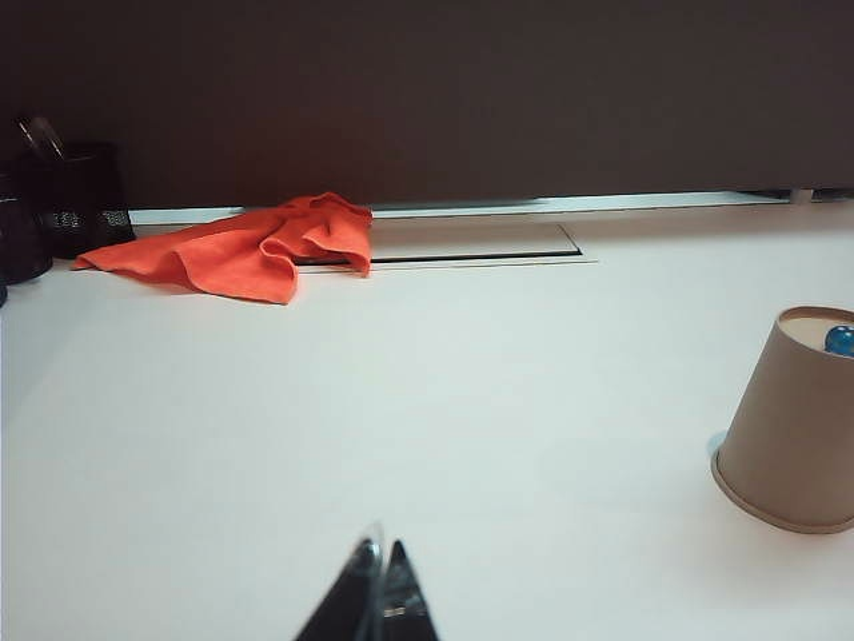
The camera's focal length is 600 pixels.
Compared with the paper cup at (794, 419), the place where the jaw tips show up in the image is lower.
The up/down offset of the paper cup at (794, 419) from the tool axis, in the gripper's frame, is 4.0 in down.
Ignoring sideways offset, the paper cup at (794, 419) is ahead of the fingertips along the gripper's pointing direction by 6.6 in.
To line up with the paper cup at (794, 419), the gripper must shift right.
